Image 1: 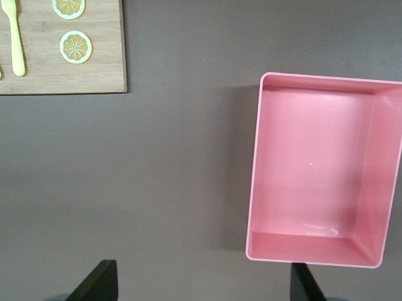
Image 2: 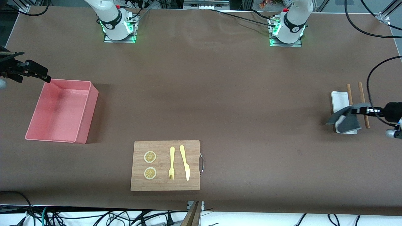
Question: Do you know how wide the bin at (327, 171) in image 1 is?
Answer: 25.6 cm.

